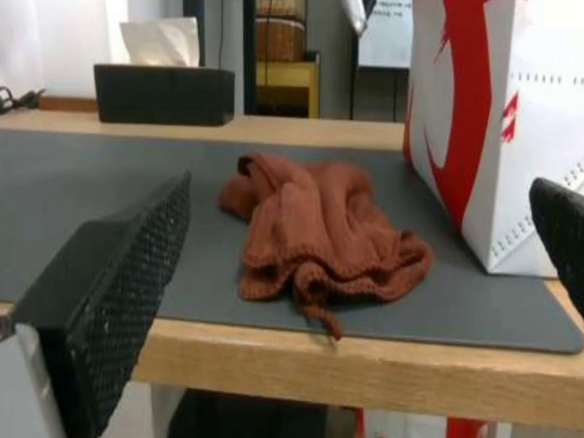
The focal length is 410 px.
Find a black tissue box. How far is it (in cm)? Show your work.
Location: (135, 94)
Edge pixels: (96, 92), (233, 97)
Size in the image = √((233 - 96)² + (97 - 92)²) = 137 px
Physical size ≈ 24.9 cm
Depth = focal length · physical size / size in the image = 410 · 24.9 / 137 = 74.5 cm
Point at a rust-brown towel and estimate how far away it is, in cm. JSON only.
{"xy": [319, 241], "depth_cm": 24.8}
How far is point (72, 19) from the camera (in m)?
0.888
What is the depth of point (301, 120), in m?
0.893
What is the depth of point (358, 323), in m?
0.232
